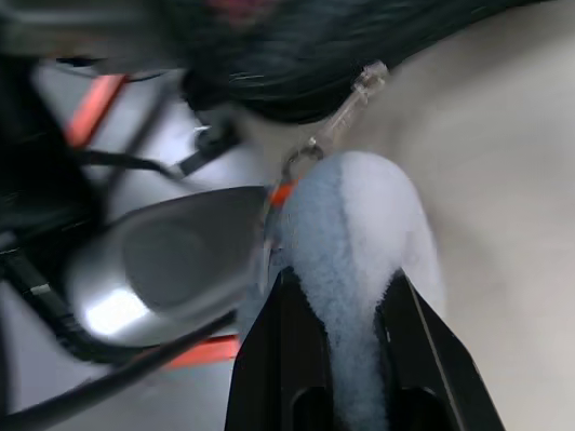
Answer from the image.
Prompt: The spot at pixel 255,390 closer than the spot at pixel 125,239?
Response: yes

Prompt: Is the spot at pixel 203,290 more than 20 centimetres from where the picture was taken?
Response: yes

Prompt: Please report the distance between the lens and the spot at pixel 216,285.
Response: 29.7 centimetres

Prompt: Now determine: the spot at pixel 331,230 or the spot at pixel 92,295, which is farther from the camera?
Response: the spot at pixel 92,295

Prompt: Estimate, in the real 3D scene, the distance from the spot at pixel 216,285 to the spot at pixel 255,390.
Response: 23.9 centimetres

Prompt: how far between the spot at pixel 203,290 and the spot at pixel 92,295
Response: 6.9 centimetres

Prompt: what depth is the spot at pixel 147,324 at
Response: 26.9 centimetres

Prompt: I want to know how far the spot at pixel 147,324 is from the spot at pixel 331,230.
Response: 22.5 centimetres

